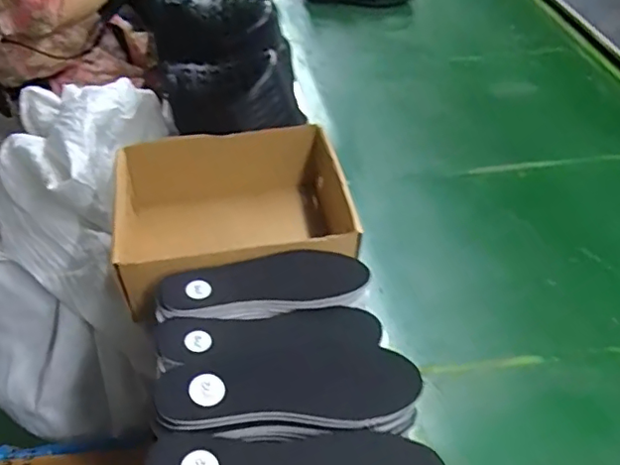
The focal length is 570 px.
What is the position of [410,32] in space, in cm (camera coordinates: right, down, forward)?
(20.5, -41.7, 126.1)

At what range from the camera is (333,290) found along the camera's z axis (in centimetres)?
55.8

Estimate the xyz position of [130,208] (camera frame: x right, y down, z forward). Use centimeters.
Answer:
(-22.5, -3.0, 70.1)

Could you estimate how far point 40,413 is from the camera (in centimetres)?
79.8

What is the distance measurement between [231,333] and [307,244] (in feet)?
0.42

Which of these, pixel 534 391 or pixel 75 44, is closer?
pixel 534 391

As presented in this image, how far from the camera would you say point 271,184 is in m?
0.81

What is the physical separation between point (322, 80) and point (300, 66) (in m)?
0.06

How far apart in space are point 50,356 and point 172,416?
0.48 metres

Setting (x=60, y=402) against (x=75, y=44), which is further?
(x=75, y=44)

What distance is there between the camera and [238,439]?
425 mm

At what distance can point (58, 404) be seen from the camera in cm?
81.2

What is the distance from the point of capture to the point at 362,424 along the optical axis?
438mm

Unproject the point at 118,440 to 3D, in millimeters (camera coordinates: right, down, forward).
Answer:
(-273, 298, 777)

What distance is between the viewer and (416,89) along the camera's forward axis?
1.06m

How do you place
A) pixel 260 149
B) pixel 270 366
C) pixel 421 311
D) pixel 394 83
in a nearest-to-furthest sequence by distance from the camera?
1. pixel 270 366
2. pixel 421 311
3. pixel 260 149
4. pixel 394 83

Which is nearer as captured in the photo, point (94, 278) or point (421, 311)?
point (421, 311)

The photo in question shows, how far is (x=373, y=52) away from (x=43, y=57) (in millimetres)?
642

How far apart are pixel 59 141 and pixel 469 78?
71.9 cm

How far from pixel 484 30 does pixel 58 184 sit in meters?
0.93

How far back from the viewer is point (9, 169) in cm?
83.6

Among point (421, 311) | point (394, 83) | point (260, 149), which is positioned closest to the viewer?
point (421, 311)

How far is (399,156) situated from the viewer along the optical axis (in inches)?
35.29
